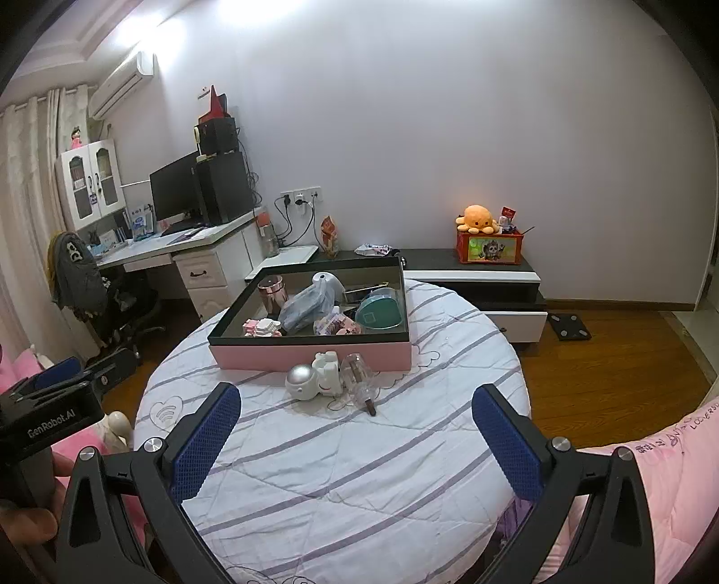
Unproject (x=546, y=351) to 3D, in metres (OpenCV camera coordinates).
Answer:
(1.033, 0.232, 1.222)

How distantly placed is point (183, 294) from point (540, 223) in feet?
8.929

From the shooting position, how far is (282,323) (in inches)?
16.89

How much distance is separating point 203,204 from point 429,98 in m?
1.294

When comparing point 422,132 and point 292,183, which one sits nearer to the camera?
point 422,132

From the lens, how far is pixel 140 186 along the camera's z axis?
1615 millimetres

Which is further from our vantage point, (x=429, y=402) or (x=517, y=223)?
(x=517, y=223)

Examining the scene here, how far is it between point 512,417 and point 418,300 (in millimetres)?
406

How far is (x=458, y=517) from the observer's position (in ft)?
0.576

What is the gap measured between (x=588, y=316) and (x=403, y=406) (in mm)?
1877

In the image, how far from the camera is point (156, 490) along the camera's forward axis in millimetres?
44

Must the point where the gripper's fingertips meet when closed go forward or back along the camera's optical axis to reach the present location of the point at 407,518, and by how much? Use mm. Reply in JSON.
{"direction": "forward", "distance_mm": 55}

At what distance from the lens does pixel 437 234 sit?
1.464m

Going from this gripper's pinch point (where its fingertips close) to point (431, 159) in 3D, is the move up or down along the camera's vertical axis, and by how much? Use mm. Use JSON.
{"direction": "up", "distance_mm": 805}

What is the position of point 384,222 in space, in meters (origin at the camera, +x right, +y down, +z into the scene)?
(0.167, -0.476, 1.486)

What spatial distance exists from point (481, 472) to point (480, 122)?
1.500 m

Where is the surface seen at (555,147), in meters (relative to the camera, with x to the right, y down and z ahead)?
(1.099, -0.878, 1.019)

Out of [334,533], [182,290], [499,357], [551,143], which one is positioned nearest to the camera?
[334,533]

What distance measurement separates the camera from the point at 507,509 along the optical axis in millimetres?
178

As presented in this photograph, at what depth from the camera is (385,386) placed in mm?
326

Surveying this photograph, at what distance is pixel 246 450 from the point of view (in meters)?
0.261

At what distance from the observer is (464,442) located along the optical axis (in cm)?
24.1

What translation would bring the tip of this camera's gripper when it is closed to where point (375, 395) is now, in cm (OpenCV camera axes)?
(2.3, 6.6, 18.3)

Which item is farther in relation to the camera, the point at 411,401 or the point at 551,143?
the point at 551,143

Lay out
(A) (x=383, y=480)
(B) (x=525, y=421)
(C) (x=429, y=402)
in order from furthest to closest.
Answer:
(C) (x=429, y=402), (A) (x=383, y=480), (B) (x=525, y=421)

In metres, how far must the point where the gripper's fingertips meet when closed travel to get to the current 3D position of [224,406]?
0.063

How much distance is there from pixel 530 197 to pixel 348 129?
1.056m
